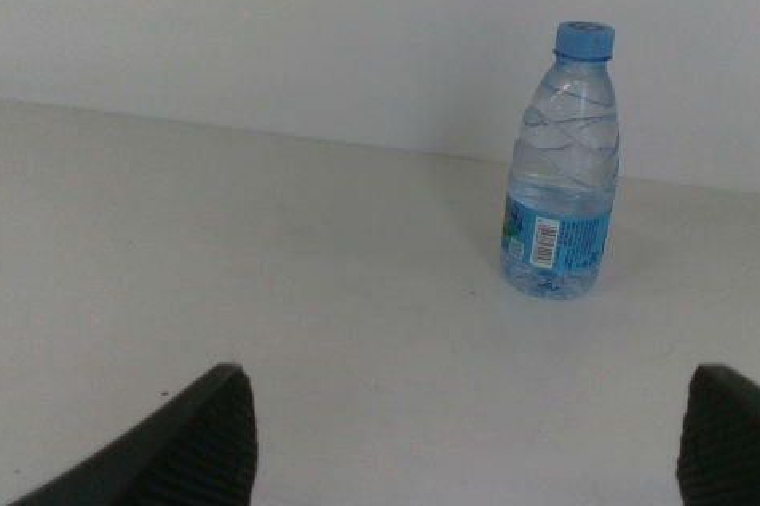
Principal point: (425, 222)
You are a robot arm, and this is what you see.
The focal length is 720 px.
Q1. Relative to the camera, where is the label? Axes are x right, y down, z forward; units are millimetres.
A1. (79, 12, 440)

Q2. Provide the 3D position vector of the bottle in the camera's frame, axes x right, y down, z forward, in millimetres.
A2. (81, -33, 417)

